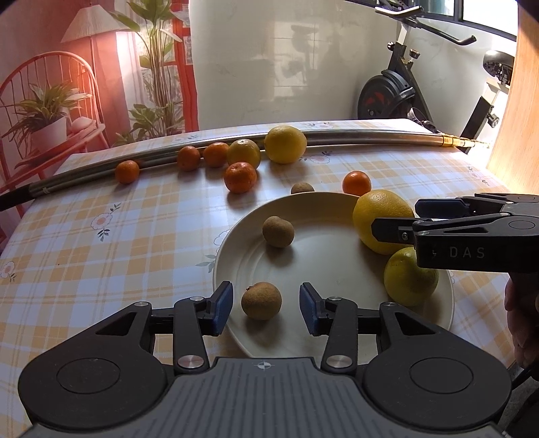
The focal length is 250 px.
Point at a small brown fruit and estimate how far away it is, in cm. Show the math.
Position in the image: (298, 187)
Endpoints: (291, 188), (311, 186)
Apparent size = √((311 - 291)² + (188 - 186)²) = 20 px
Actual size ≈ 2.3 cm
Depth = focal length × actual size / apparent size = 250 × 2.3 / 20 = 28.8 cm
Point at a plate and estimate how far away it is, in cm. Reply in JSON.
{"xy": [326, 254], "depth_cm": 22.6}
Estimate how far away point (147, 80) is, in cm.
81.5
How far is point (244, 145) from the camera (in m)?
0.318
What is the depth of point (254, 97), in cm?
133.9
